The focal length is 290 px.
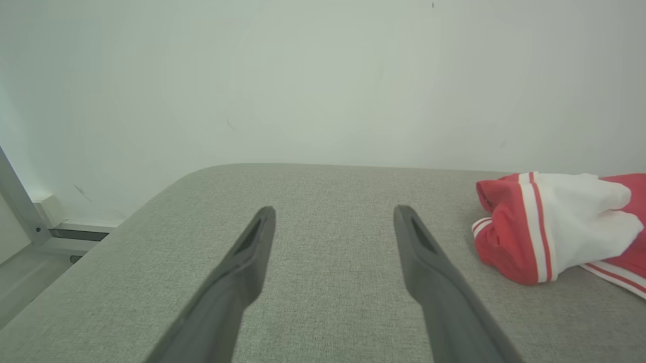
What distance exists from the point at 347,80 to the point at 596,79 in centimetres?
48.0

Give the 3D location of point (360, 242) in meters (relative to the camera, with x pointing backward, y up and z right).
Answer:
(-0.292, -0.063, 0.038)

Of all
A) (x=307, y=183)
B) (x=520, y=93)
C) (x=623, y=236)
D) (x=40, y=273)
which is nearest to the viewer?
(x=623, y=236)

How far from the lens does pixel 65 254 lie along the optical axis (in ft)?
2.495

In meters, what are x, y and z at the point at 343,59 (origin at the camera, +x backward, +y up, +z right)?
(-0.588, 0.239, 0.039)

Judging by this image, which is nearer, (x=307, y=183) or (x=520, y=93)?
(x=307, y=183)

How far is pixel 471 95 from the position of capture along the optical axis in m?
0.583

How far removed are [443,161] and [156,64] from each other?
2.131ft

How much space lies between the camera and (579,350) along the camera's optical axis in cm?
18.5

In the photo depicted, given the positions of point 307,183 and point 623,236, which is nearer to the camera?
point 623,236

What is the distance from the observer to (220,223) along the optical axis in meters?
0.345

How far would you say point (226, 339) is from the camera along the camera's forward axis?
7.0 cm

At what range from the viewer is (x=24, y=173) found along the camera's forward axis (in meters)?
0.789

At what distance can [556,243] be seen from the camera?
22.2cm

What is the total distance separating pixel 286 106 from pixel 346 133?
13.9cm

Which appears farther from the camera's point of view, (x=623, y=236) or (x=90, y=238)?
(x=90, y=238)

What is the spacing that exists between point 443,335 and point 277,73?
616 mm

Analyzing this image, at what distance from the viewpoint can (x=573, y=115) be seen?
0.571m

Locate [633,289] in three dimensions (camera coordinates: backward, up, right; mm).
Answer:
(-219, -90, 263)

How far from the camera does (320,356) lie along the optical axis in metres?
0.195

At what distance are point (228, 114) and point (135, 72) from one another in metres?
0.219

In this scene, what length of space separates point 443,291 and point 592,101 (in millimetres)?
723

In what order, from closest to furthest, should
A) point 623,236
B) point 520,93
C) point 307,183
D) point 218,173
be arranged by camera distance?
point 623,236 → point 307,183 → point 218,173 → point 520,93
